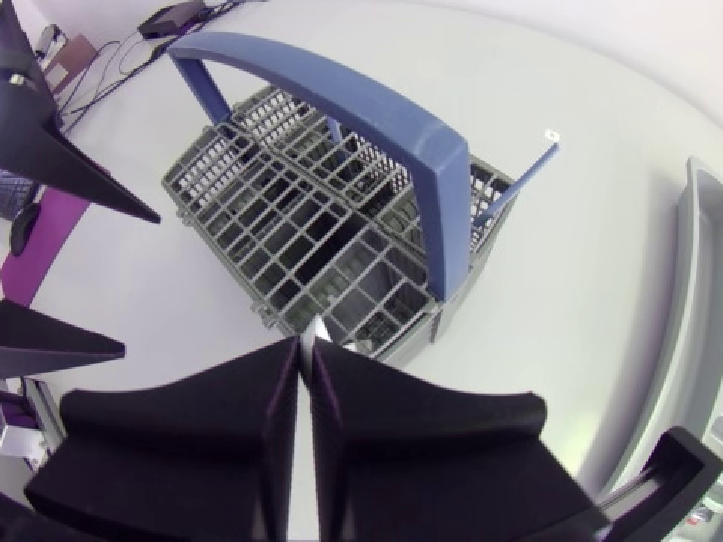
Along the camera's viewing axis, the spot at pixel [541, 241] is 11.2 inches out.
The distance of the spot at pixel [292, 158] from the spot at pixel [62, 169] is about 5.7 inches.
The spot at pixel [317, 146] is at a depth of 8.5 inches.
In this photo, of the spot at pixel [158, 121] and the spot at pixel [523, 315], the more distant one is the spot at pixel [158, 121].
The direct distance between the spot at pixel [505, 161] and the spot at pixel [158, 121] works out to 21.5 inches.
